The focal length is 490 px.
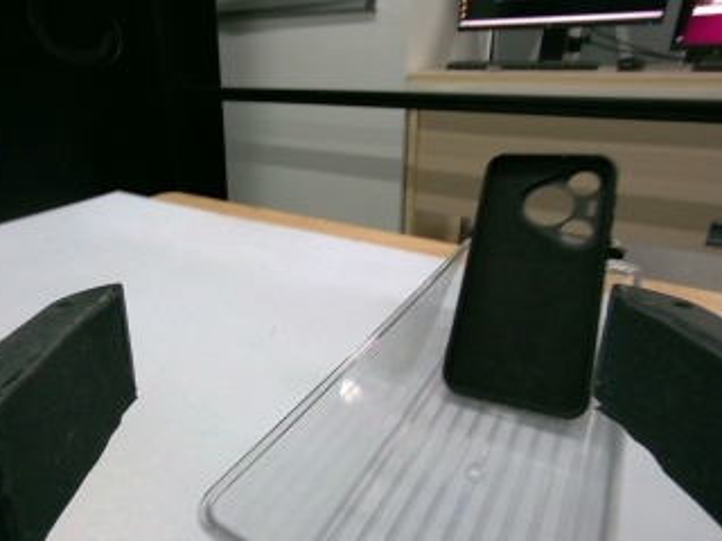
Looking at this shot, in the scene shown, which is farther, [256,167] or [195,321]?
[256,167]

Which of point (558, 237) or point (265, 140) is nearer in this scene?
point (558, 237)

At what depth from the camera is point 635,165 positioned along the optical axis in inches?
51.93

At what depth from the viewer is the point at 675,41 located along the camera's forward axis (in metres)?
1.51

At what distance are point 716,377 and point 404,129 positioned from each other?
155.3cm

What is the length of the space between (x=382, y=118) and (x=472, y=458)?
143.9cm

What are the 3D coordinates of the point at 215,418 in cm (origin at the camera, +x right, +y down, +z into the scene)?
(-8.2, 8.3, 26.9)

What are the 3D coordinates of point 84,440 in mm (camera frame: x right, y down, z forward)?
(-43, 27, 72)

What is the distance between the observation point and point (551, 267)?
30.6cm

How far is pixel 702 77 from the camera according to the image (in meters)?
1.18

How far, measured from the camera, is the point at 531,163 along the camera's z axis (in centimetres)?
33.5

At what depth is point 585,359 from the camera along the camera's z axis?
280mm

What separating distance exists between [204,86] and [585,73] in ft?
3.61

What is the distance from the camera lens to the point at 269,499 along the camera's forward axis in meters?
0.17

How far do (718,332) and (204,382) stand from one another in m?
0.28

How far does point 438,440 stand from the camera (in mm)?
259

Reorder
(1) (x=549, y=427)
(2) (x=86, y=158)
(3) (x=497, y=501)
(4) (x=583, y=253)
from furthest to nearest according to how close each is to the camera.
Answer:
(2) (x=86, y=158), (4) (x=583, y=253), (1) (x=549, y=427), (3) (x=497, y=501)
